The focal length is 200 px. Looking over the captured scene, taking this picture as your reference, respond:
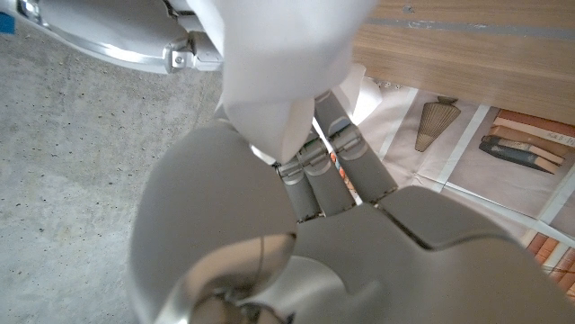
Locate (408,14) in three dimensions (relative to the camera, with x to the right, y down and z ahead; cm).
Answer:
(18.3, -20.5, 29.3)

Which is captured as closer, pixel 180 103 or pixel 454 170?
pixel 454 170

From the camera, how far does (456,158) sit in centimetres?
47.6

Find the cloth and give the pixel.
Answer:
(279, 62)

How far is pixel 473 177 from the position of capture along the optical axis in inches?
18.01

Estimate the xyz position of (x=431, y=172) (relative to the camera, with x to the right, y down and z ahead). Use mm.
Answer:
(373, 12, 503)

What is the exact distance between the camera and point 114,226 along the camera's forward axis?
735 millimetres

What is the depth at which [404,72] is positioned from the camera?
464 mm

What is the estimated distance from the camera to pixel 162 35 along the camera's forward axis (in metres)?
0.12

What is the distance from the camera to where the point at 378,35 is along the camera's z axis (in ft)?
1.23

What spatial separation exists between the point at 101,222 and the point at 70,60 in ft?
1.57

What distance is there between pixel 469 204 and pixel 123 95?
966 mm

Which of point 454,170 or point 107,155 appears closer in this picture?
point 454,170

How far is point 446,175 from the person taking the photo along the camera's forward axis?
1.594 feet

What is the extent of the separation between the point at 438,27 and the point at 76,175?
92.0 centimetres

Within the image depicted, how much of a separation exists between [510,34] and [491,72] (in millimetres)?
104

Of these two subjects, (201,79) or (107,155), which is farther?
(201,79)

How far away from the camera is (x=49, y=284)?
2.143 ft
